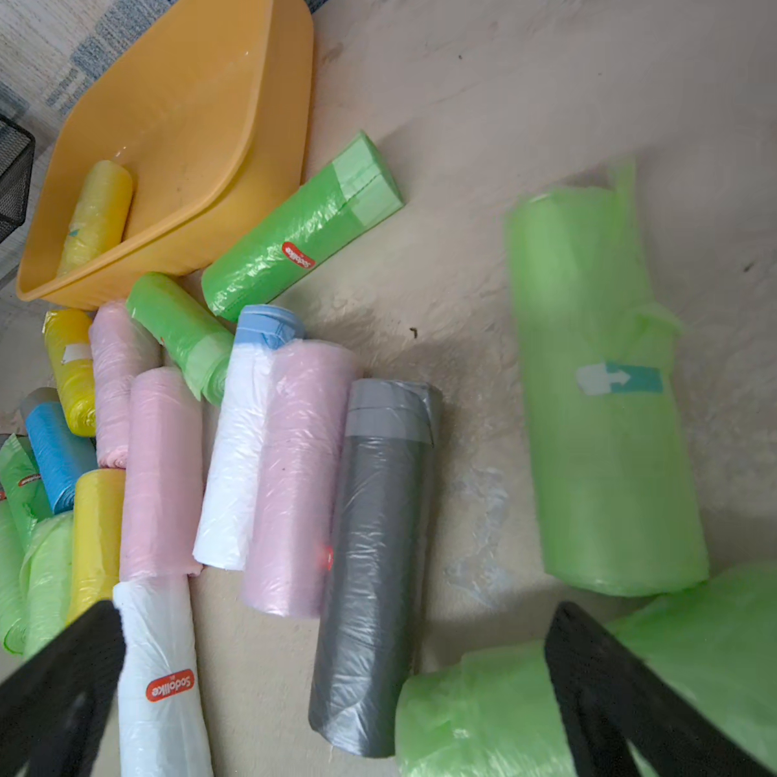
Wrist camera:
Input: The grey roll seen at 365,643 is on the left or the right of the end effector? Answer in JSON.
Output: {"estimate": "right"}
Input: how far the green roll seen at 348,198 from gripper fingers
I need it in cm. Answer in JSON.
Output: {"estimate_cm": 22.8}
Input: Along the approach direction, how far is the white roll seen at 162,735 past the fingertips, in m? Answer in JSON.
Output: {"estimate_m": 0.072}
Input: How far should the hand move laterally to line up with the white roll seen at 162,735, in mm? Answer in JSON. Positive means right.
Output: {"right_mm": -97}
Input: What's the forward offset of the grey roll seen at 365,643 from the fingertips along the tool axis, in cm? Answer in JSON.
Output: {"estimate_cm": 5.9}
